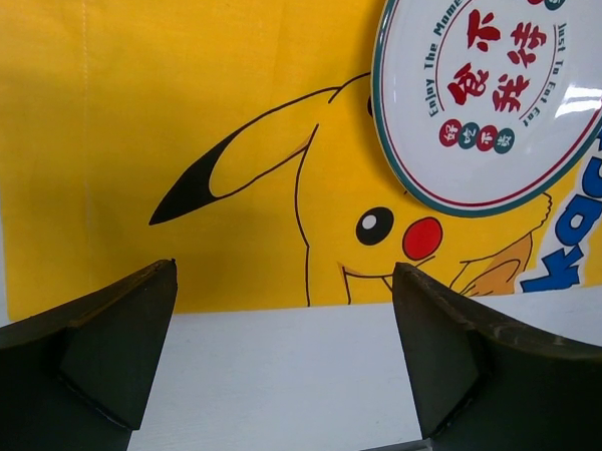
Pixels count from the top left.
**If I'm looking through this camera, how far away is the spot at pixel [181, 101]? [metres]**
0.208

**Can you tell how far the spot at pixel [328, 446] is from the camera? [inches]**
14.6

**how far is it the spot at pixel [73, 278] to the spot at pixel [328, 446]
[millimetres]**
280

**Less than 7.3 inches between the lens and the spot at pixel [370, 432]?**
No

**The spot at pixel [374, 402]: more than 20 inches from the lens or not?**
No

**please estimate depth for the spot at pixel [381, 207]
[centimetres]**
27.7

